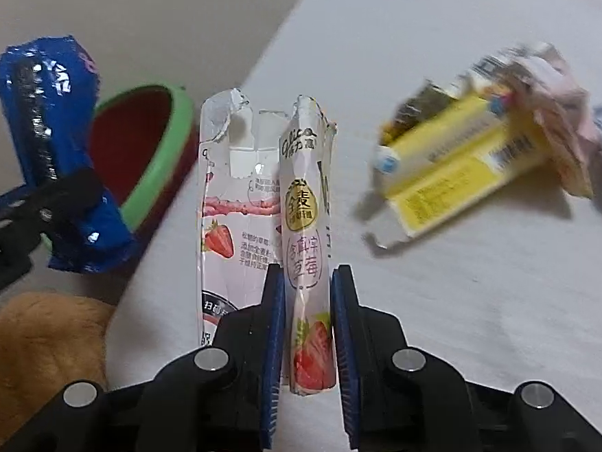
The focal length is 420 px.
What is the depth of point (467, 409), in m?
0.06
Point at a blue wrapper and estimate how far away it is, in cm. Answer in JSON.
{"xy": [47, 80], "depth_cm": 17.2}
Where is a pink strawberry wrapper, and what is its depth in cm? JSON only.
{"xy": [306, 142], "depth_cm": 12.6}
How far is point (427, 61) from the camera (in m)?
0.36
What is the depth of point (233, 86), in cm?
81.5
